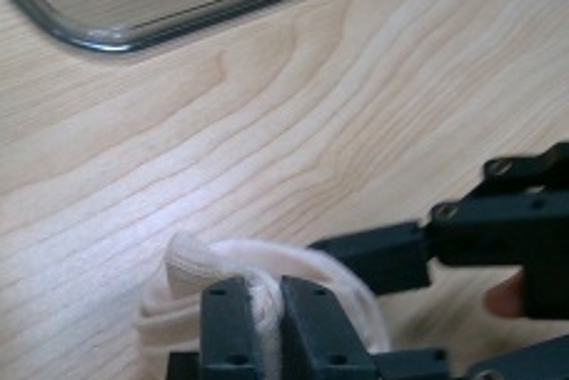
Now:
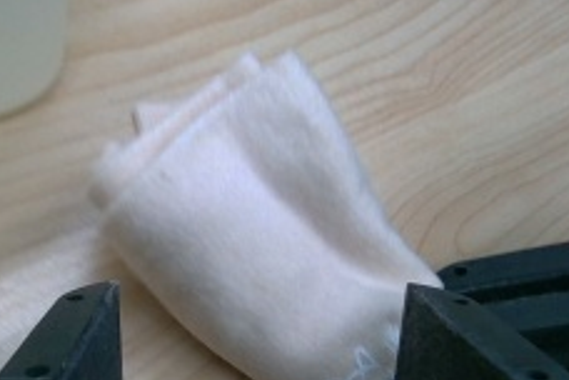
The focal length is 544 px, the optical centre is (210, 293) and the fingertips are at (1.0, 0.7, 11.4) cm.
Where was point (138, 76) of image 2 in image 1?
[62, 207]
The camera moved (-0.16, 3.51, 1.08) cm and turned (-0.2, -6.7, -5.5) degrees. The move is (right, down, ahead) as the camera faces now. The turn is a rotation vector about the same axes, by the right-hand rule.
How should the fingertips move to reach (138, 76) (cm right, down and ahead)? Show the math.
Match in image 1: (62, 207)
Lens distortion: small
Corrected for the turn = (62, 207) rotated by (0.2, 6.7, 5.5) degrees = (137, 197)
Parallax in y = 197 - 76 = 121 px
Pixels from centre = 197 - 293 = -96 px
Depth = (focal length × move down - pixels from centre × move ahead) / parallax = (544 × 3.51 - (-96) × 1.08) / 121 = (1909.44 - (-103.68)) / 121 = 2013.12 / 121 = 16.6 cm
Right of the camera = (x - centre x) × depth / focal length = (138 - 210) × 16.6 / 544 = -2.2 cm
Down from the camera = (y - centre y) × depth / focal length = (76 - 293) × 16.6 / 544 = -6.6 cm
From the fingertips = (right, down, depth) - fingertips = (-2.2, -6.6, 16.6) - (1.0, 0.7, 11.4) = (-3.2, -7.3, 5.2) cm
Between the fingers? no
